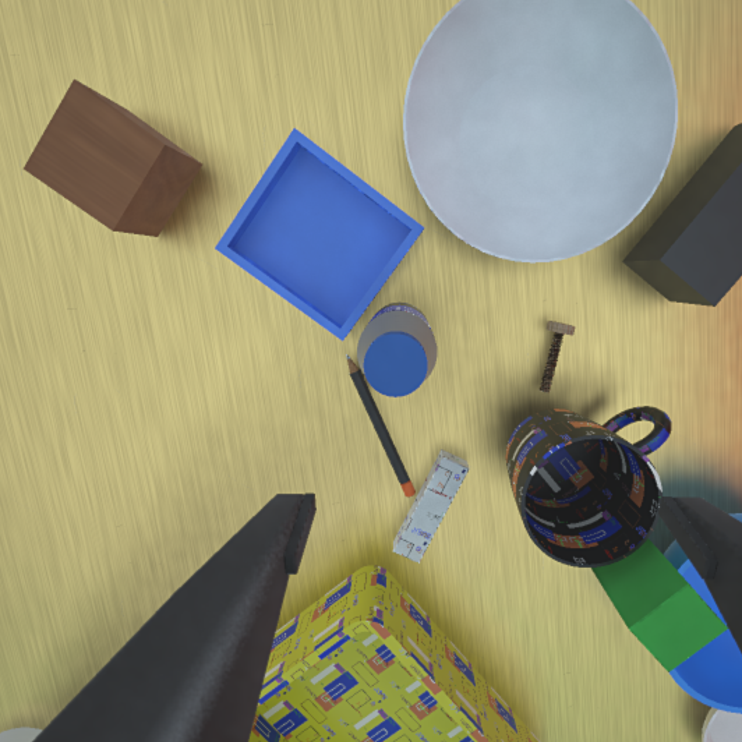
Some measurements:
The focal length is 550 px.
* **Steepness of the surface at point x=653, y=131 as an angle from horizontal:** 56°
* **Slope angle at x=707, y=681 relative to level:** 74°
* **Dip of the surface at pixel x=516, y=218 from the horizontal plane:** 28°
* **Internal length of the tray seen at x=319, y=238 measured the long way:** 91 mm
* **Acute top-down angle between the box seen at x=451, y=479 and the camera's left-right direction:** 65°
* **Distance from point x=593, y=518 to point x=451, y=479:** 101 mm
